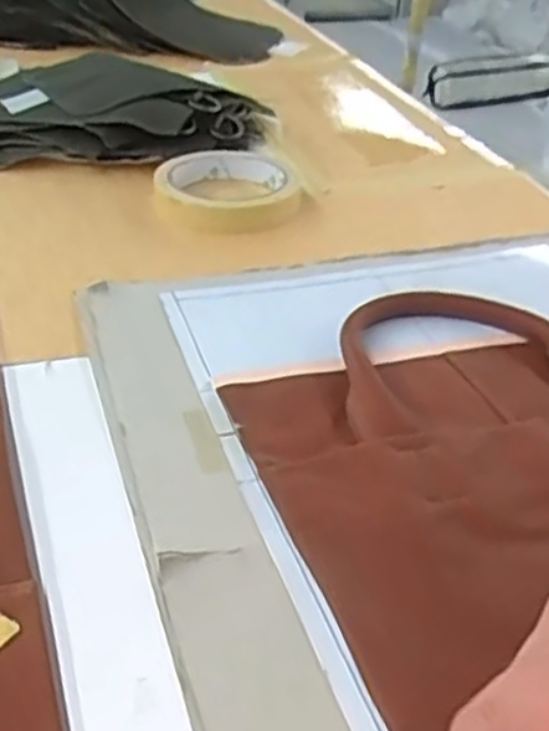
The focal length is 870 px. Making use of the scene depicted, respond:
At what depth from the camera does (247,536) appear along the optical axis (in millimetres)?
333

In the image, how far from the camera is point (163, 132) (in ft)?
2.035

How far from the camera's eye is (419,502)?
0.341m

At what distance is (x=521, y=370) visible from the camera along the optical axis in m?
0.430

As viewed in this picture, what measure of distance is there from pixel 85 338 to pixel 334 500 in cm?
16.9

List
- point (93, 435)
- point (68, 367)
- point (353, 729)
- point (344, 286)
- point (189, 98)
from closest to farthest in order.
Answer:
point (353, 729) < point (93, 435) < point (68, 367) < point (344, 286) < point (189, 98)

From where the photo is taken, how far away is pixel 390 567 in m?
0.321

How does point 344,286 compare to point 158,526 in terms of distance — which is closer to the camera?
point 158,526

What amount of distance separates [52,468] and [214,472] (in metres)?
0.068

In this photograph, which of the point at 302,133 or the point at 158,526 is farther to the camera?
the point at 302,133

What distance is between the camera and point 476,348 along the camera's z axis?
0.448 meters

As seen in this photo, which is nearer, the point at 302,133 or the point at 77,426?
the point at 77,426

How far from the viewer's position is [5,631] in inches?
11.08

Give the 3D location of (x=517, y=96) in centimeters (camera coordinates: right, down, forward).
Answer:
(75.7, -84.3, 276.8)

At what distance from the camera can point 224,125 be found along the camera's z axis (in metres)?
0.658

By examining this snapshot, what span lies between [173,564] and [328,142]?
46.9 centimetres

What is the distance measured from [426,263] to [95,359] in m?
0.214

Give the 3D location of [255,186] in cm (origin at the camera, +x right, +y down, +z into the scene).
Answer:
(-1.4, -12.4, 60.6)

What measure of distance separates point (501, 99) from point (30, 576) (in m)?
2.710

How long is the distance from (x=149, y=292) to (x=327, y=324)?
100 mm

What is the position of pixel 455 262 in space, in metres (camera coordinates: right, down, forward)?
(0.108, -0.062, 0.533)

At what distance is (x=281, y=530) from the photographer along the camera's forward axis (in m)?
0.334

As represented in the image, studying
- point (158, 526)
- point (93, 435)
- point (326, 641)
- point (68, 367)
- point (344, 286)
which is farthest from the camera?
point (344, 286)
